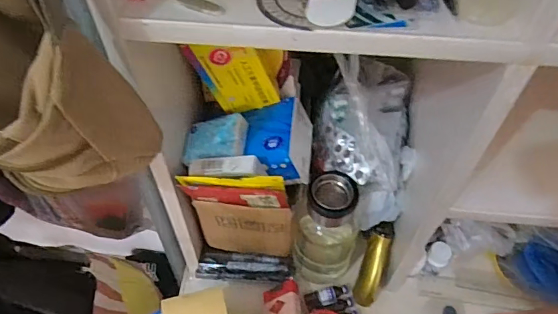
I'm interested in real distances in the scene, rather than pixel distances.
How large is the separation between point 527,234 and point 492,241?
0.136 meters

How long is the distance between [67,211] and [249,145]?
1.287 ft

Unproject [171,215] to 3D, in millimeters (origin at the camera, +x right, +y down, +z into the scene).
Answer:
(-134, 73, 550)

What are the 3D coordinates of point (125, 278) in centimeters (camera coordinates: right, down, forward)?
(-23.2, 18.3, 66.8)

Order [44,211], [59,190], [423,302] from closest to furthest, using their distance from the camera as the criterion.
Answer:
[59,190], [423,302], [44,211]

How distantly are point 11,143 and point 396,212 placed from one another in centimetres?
46.5

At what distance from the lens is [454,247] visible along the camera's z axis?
62.7cm

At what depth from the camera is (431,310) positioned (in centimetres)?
63.4

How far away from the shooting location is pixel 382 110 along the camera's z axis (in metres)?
0.575

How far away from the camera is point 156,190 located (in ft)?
1.679

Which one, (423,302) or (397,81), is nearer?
(397,81)

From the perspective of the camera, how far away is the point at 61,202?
0.715 m

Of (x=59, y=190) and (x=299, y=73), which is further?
(x=299, y=73)

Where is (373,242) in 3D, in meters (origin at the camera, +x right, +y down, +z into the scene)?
(0.134, 0.123, 0.631)

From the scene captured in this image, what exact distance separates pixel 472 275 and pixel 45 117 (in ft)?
2.108

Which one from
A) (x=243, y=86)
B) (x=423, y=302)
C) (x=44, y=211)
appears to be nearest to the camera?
(x=243, y=86)

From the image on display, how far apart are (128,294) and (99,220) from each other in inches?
5.79

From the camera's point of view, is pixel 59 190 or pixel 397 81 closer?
pixel 59 190

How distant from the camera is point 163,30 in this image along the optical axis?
12.39 inches

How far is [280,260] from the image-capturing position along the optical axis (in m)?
0.653

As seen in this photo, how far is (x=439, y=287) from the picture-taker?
2.153ft

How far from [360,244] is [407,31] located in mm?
411

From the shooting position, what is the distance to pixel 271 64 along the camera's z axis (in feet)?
1.741
